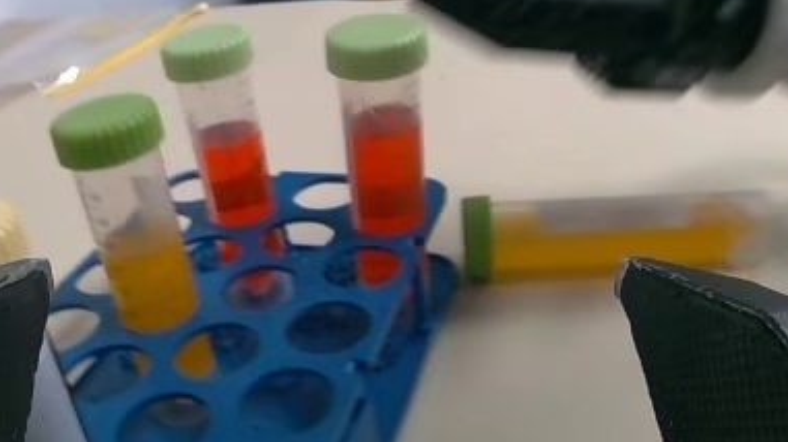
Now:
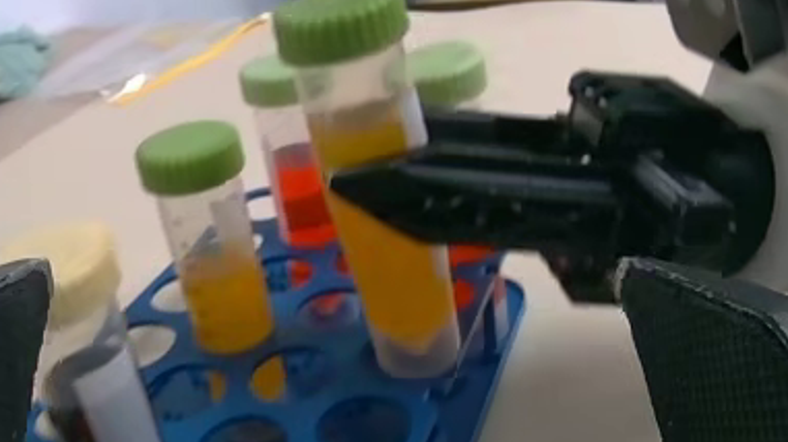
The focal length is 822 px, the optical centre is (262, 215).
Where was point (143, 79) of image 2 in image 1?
[78, 71]
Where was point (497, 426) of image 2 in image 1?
[427, 400]
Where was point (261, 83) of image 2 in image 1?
[183, 58]
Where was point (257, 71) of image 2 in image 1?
[179, 46]
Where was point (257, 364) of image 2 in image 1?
[182, 342]
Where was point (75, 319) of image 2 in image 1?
out of view
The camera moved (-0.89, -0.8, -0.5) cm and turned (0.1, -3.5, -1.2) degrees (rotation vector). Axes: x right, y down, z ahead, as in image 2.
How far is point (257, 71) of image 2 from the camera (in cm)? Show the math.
Same point in image 1: (179, 46)
Lens distortion: small
With the camera's turn undone = (179, 46) rotated by (-0.1, 3.5, 1.2) degrees = (233, 47)
Disparity in x = 233 − 257 = -24 px
Pixels from centre = 233 − 262 = -29 px
Depth = (focal length × move right − pixels from centre × move ahead) / disparity = (822 × (-0.89) − (-29) × (-0.5)) / (-24) = (-731.58 − 14.5) / (-24) = -746.08 / (-24) = 31.1 cm
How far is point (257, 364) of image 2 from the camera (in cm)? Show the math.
Same point in image 1: (182, 342)
Lens distortion: small
With the camera's turn undone = (182, 342) rotated by (-0.1, 3.5, 1.2) degrees = (230, 342)
Disparity in x = 230 − 257 = -27 px
Pixels from centre = 230 − 262 = -32 px
Depth = (focal length × move right − pixels from centre × move ahead) / disparity = (822 × (-0.89) − (-32) × (-0.5)) / (-27) = (-731.58 − 16) / (-27) = -747.58 / (-27) = 27.7 cm
